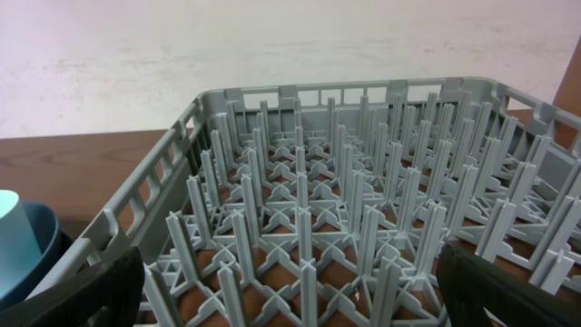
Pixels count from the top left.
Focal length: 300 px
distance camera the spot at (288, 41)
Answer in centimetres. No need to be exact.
54 centimetres
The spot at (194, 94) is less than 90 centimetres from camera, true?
yes
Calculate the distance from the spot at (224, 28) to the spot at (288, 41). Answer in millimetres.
116 millimetres
